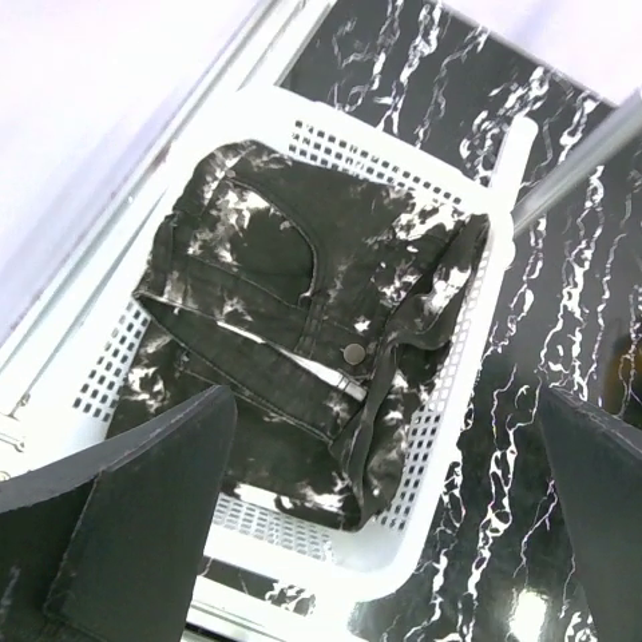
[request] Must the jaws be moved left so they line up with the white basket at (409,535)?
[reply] no
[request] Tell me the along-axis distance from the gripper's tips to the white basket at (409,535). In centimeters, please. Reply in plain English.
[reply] 4.1 cm along the approach axis.
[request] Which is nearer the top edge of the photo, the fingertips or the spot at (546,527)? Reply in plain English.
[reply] The fingertips are closer to the top edge than the spot at (546,527).
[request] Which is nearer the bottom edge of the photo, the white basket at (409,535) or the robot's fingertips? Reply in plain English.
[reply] The white basket at (409,535) is closer to the bottom edge than the robot's fingertips.
